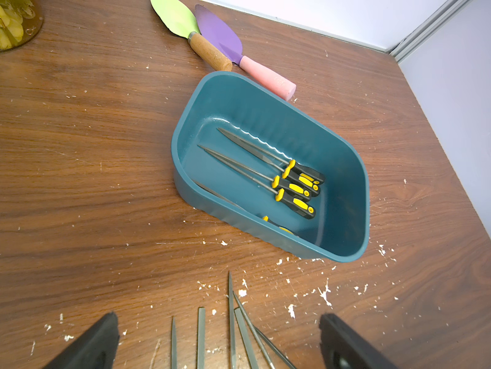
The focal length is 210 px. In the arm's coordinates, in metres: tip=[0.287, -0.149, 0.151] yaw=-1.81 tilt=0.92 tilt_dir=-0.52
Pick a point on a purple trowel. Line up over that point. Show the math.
Purple trowel: pixel (214, 29)
Going straight down, the gripper lands at: (170, 305)
Gap right in the picture ≈ 0.039 m
Gap up in the picture ≈ 0.401 m
Picture right, in the arm's axes = (cos(yaw), sin(yaw)) = (cos(-1.81), sin(-1.81)) = (-0.237, -0.972)
Picture up, in the arm's axes = (-sin(yaw), cos(yaw)) = (0.972, -0.237)
Move = gap right × picture right + gap up × picture up = 0.039 × (-0.237, -0.972) + 0.401 × (0.972, -0.237) = (0.381, -0.133) m
Target = tip + move = (0.287, -0.149) + (0.381, -0.133) = (0.668, -0.282) m
Distance to move = √(0.381² + (-0.133)²) = 0.404 m
Lined up already (within 0.02 m)? 0.404 ≥ 0.02, so no
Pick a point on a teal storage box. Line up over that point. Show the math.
Teal storage box: pixel (229, 103)
Going straight down, the gripper lands at: (170, 305)
Gap right in the picture ≈ 0.051 m
Gap up in the picture ≈ 0.225 m
Picture right, in the arm's axes = (cos(yaw), sin(yaw)) = (cos(-1.81), sin(-1.81)) = (-0.237, -0.972)
Picture up, in the arm's axes = (-sin(yaw), cos(yaw)) = (0.972, -0.237)
Move = gap right × picture right + gap up × picture up = 0.051 × (-0.237, -0.972) + 0.225 × (0.972, -0.237) = (0.207, -0.103) m
Target = tip + move = (0.287, -0.149) + (0.207, -0.103) = (0.494, -0.252) m
Distance to move = √(0.207² + (-0.103)²) = 0.231 m
Lined up already (within 0.02 m)? 0.231 ≥ 0.02, so no
